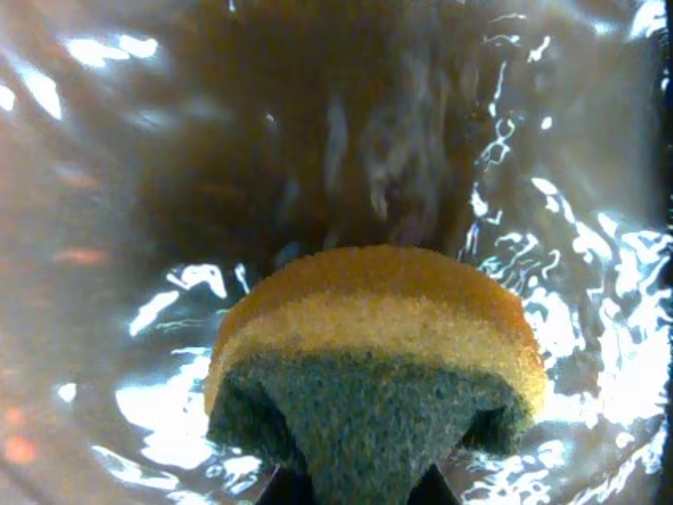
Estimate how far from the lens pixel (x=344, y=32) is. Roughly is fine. Approximately 0.08 meters
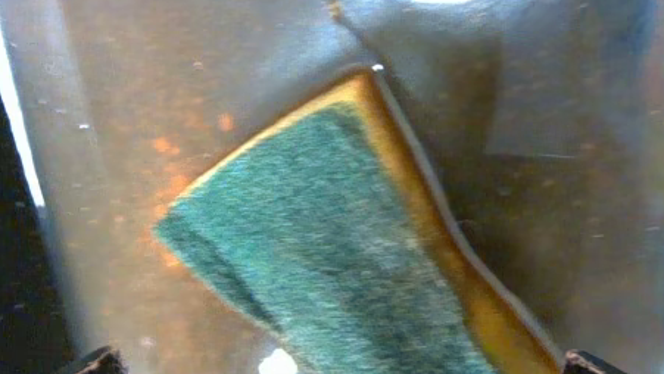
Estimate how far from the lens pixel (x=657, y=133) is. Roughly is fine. Approximately 0.10 meters
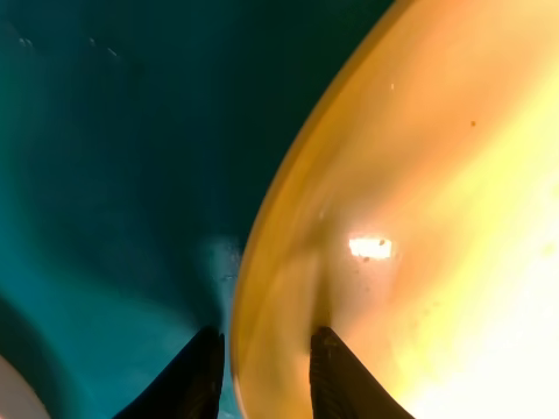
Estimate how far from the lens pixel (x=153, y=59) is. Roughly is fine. Approximately 0.07 meters
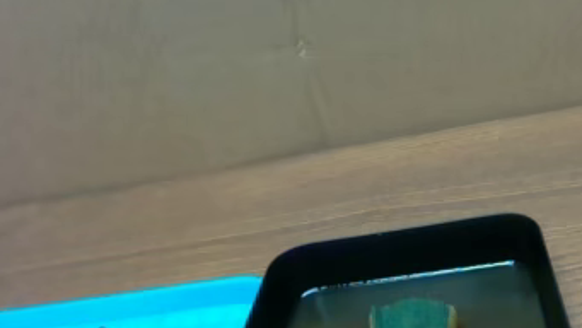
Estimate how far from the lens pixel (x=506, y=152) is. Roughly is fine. Approximately 0.52 meters
